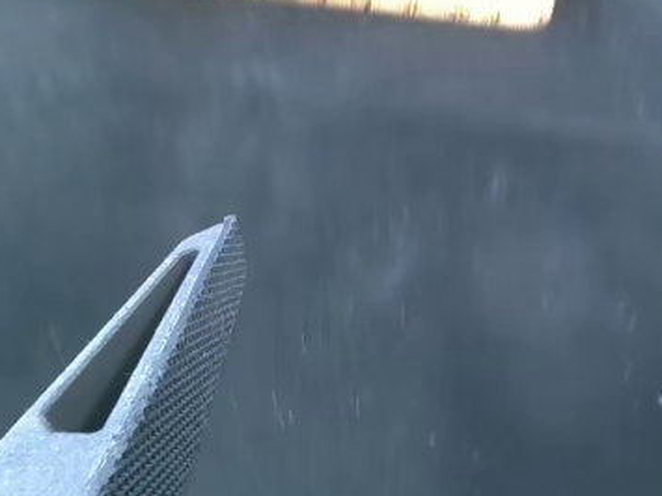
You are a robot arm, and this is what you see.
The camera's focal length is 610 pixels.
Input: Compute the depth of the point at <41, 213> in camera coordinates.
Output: approximately 12.2 in
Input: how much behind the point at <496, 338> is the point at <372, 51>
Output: approximately 4.7 in
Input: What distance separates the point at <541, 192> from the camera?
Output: approximately 12.4 in
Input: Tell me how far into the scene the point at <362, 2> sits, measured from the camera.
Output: approximately 16.2 in
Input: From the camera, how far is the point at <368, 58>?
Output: approximately 15.0 in
